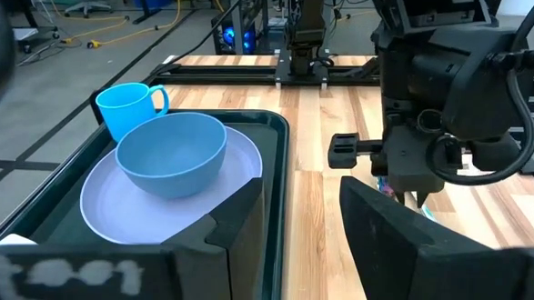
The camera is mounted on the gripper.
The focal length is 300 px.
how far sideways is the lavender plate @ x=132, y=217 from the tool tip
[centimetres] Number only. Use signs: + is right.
-19.9
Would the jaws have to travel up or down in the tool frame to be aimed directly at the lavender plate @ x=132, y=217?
down
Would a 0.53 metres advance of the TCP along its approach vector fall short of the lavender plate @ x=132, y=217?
no
